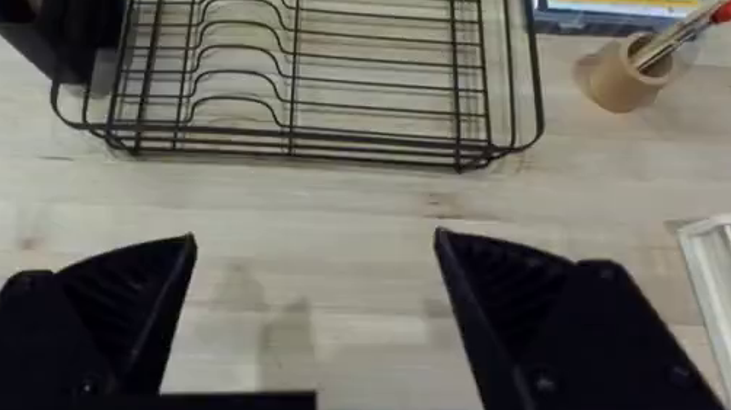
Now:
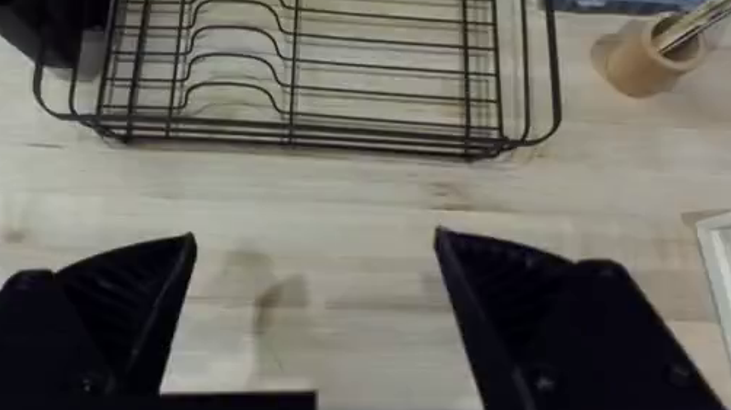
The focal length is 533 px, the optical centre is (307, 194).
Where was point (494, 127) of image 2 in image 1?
[483, 139]
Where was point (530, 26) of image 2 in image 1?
[515, 47]
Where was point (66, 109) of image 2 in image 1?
[79, 119]
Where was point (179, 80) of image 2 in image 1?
[185, 96]
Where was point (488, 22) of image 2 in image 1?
[476, 43]
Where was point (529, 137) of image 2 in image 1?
[516, 145]
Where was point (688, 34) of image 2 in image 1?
[661, 52]
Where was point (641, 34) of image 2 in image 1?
[618, 52]
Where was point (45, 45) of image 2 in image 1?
[61, 61]
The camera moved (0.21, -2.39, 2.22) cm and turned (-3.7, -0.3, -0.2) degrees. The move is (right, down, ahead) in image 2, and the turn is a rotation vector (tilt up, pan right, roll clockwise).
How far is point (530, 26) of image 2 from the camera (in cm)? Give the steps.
Match in image 1: (515, 47)
Lens distortion: small
With the camera's turn undone = (515, 47) rotated by (3.7, 0.3, 0.2) degrees = (523, 10)
Shift in y = 10 - 26 = -16 px
Pixels from centre = 10 - 194 = -184 px
Depth = (focal length * move down - pixels from centre * move ahead) / shift = (533 * (-2.39) - (-184) * 2.22) / (-16) = (-1273.87 - (-408.48)) / (-16) = -865.39 / (-16) = 54.1 cm
